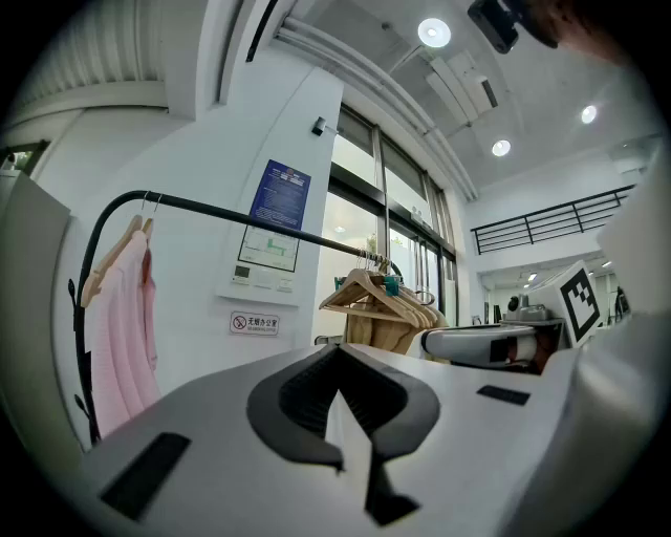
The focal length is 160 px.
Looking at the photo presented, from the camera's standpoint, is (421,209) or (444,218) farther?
(444,218)

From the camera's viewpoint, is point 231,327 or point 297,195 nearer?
point 231,327

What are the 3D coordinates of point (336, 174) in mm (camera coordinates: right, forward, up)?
(0, 1470, 950)

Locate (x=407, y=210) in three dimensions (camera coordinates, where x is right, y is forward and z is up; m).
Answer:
(1.047, 2.141, 0.854)

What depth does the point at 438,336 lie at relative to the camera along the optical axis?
0.127 m

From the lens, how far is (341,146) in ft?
5.996

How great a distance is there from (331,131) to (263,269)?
1.381m

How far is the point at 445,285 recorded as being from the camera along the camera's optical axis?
2.683m

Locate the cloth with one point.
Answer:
[124, 341]

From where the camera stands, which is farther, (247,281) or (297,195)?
(297,195)

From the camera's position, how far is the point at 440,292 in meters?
2.571

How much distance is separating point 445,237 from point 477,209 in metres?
2.240

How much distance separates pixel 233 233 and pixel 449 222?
4608 millimetres

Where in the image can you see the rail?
(209, 213)

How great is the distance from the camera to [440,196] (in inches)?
146.34

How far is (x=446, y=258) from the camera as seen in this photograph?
3119 millimetres

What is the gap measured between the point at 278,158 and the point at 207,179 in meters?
0.457

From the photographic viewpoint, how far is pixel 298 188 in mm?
925

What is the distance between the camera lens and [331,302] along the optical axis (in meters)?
0.653
